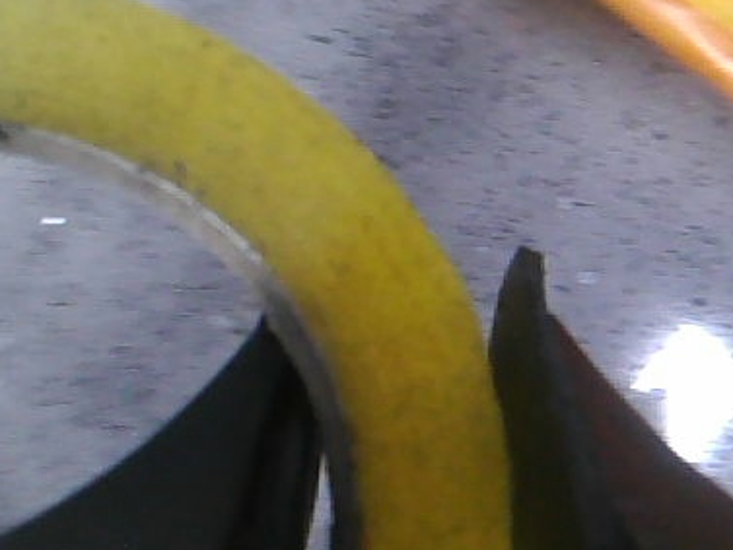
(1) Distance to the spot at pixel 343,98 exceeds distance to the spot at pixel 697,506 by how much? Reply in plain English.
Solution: The spot at pixel 343,98 is farther by 18.9 cm.
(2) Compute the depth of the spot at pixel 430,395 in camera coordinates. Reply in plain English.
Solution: Maybe 10.1 cm.
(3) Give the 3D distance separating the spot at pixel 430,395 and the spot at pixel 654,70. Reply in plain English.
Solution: Approximately 18.2 cm.
